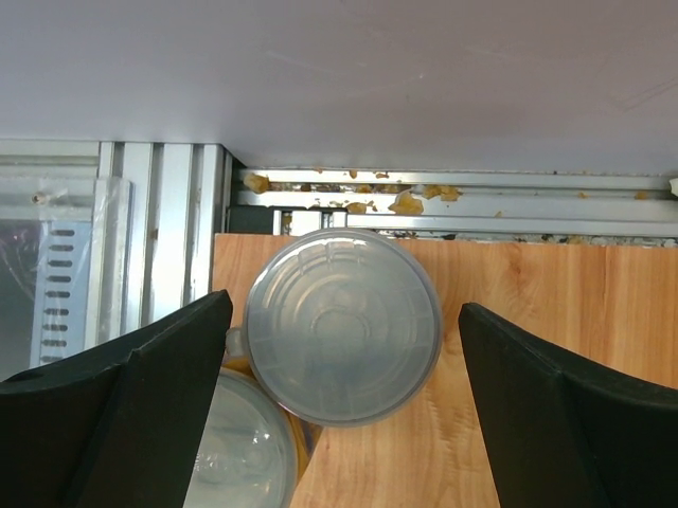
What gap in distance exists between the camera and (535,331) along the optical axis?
0.27 meters

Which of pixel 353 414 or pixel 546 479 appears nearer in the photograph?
pixel 546 479

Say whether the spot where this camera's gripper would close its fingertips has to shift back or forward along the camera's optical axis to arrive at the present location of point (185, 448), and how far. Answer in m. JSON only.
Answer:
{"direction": "back", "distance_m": 0.037}

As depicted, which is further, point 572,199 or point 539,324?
point 572,199

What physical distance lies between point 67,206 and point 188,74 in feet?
0.57

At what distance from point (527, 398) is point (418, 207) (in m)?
0.24

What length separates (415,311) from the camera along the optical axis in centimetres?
13.2

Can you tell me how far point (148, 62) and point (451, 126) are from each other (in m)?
0.16

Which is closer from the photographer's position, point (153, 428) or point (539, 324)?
point (153, 428)

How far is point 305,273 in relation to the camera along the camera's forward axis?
0.14 m

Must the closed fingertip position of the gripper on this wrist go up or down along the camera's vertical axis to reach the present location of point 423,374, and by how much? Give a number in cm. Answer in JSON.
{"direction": "down", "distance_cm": 1.9}

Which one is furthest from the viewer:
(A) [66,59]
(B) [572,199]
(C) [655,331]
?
(B) [572,199]

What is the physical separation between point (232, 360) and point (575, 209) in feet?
0.91

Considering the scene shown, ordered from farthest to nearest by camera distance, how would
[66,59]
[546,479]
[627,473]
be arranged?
[66,59] → [546,479] → [627,473]

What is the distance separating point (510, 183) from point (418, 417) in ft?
0.61

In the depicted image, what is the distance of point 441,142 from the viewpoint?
0.26m

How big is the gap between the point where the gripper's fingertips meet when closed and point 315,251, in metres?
0.03

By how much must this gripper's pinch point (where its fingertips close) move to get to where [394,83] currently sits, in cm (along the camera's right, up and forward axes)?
(2.3, 9.9, 4.0)

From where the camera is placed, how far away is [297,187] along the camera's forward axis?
1.121 feet

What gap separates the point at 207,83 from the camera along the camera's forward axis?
0.649 ft

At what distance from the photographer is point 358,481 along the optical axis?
0.882 ft

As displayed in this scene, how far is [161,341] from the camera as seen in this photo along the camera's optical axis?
3.85 inches

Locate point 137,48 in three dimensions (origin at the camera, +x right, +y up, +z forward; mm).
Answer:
(-87, 87, 170)

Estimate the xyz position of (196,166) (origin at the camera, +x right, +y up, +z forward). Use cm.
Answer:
(-10.6, 6.5, 29.5)

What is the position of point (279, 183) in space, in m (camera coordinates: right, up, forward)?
(-0.055, 0.061, 0.342)

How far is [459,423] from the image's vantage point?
265 mm

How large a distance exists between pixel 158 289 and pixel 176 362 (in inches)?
8.04
